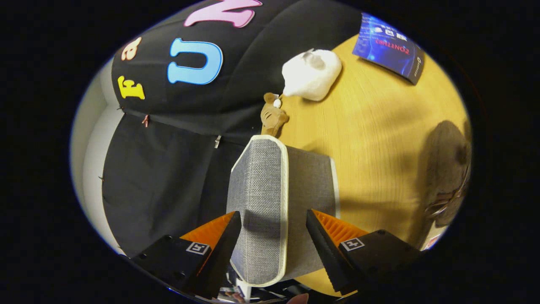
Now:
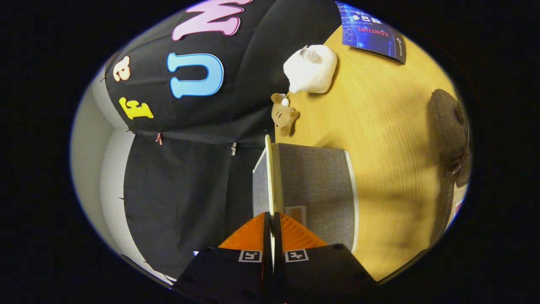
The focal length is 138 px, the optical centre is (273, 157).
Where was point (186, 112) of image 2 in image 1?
[177, 97]
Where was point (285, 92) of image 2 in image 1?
[279, 93]
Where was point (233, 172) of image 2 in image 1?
[212, 165]
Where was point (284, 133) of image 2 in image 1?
[270, 135]
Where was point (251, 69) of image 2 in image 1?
[251, 64]
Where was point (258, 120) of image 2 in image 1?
[247, 117]
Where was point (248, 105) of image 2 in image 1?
[240, 100]
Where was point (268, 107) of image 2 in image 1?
[259, 105]
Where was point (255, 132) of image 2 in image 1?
[242, 128]
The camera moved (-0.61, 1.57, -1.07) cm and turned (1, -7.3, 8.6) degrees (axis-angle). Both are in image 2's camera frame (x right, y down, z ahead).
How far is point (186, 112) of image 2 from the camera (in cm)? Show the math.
In image 1: (177, 97)
Lens distortion: too large to triangulate
Depth: about 74.5 cm
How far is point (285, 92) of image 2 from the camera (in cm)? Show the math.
In image 1: (279, 93)
Lens distortion: too large to triangulate
Depth: about 65.9 cm
